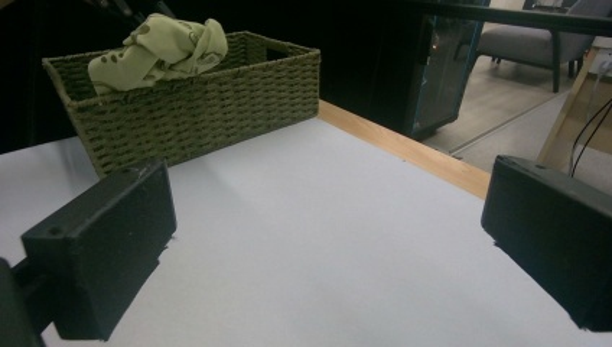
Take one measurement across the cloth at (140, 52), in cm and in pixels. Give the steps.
Physical size ≈ 15.3 cm
Edges: (89, 65), (223, 32)
Apparent size = sqrt((223 - 89)^2 + (65 - 32)^2) = 138 px
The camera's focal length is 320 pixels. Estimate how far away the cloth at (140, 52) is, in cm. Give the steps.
Distance = focal length * physical size / apparent size = 320 * 15.3 / 138 = 35.5 cm
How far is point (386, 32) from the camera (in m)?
1.374
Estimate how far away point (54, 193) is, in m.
0.416
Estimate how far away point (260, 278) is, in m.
0.298
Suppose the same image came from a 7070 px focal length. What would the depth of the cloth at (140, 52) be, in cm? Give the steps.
Distance = focal length * physical size / apparent size = 7070 * 15.3 / 138 = 783.8 cm
